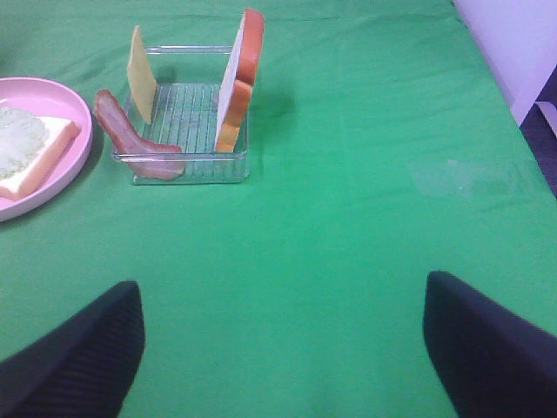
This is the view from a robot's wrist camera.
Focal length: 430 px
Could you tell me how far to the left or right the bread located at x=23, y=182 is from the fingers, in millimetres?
The arm's lateral step to align the jaws with the bread located at x=23, y=182 is 242 mm left.
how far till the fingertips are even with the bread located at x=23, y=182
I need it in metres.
For the fingertips to be even with the bread located at x=23, y=182, the arm must advance 0.309 m.
